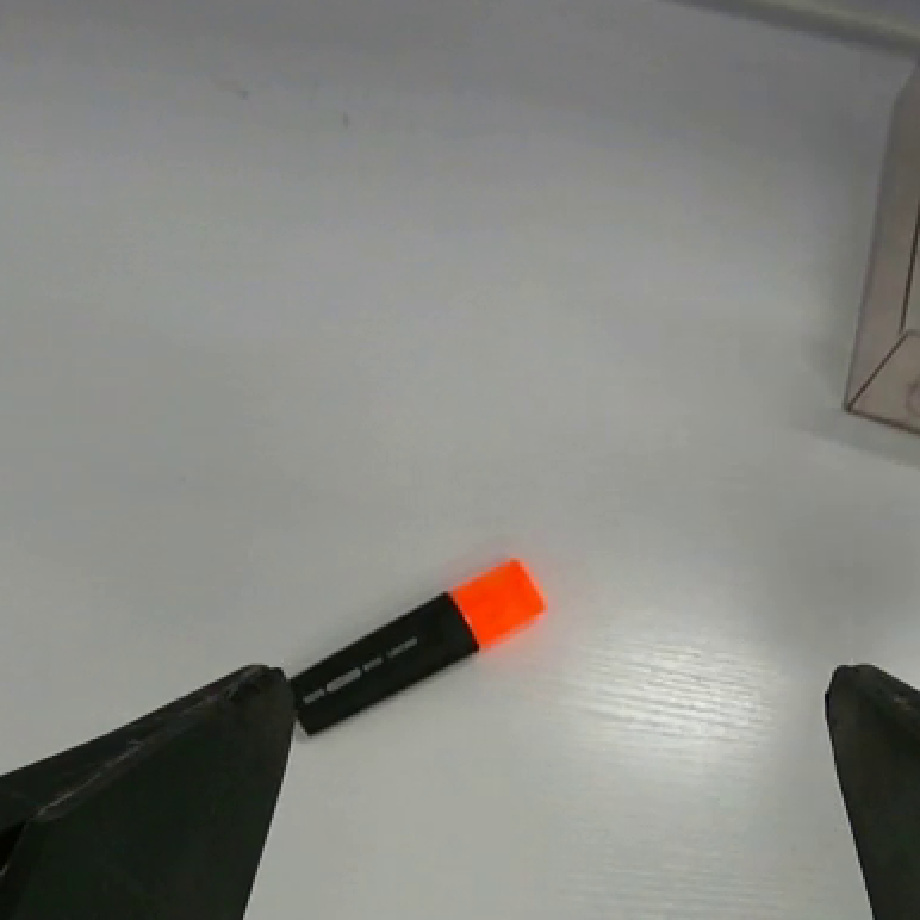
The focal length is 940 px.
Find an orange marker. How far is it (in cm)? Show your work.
Position in the image: (415, 647)
Opposite edges: (399, 618), (430, 675)
Size in the image = √((430 − 399)² + (675 − 618)²) = 65 px
True size ≈ 2.5 cm
Distance from the camera = focal length × true size ÷ size in the image = 940 × 2.5 ÷ 65 = 36.2 cm
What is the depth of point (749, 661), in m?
0.394
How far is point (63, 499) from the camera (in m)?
0.368
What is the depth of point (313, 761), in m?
0.351
